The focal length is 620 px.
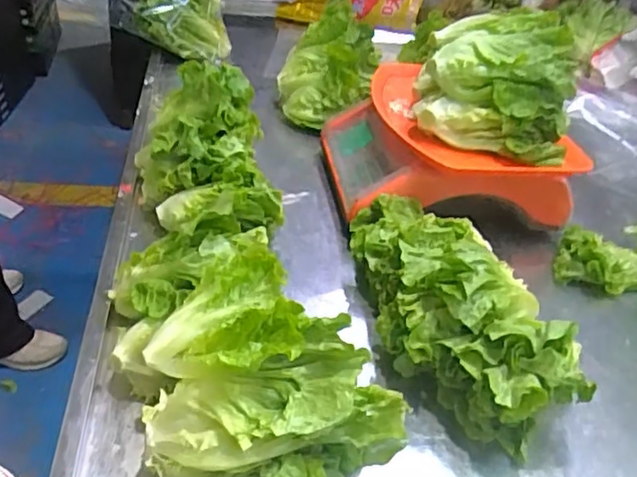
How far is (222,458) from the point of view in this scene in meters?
0.46

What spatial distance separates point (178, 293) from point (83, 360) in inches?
4.26

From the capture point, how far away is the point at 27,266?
78.37 inches

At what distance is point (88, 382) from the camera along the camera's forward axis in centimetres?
54.6

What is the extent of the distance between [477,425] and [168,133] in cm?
48.3

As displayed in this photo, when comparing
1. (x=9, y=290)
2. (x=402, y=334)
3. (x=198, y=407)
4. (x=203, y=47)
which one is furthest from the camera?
(x=9, y=290)

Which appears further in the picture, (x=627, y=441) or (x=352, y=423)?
(x=627, y=441)

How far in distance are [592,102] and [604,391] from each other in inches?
27.68

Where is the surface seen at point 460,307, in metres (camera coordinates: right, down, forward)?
(0.127, 0.062, 0.567)

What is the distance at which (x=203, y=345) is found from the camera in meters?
0.50

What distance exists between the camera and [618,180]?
1.06 metres

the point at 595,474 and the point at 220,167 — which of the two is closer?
the point at 595,474

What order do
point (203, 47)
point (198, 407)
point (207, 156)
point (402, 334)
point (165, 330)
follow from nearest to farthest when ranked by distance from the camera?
point (198, 407), point (165, 330), point (402, 334), point (207, 156), point (203, 47)

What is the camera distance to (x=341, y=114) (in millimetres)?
982

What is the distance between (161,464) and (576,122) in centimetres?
102.1

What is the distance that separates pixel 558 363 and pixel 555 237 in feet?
1.10

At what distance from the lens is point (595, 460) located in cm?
58.2

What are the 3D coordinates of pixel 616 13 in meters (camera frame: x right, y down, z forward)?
(0.593, -0.449, 1.309)

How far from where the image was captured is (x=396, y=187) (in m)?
0.79

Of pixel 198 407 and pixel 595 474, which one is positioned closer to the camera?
pixel 198 407

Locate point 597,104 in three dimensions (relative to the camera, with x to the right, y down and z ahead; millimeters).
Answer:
(510, -245, 1193)

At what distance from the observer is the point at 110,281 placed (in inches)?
25.90

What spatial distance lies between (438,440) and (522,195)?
36.7cm
